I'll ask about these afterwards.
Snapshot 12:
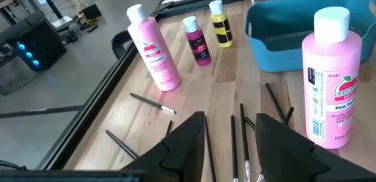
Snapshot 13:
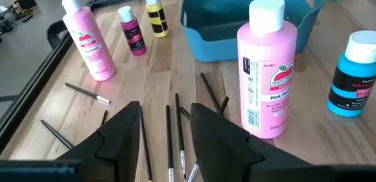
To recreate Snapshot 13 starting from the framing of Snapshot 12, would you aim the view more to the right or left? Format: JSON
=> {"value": "right"}
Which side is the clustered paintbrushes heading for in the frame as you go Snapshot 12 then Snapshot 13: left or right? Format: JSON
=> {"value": "left"}
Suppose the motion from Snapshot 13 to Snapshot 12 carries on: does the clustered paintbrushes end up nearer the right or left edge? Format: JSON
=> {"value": "right"}
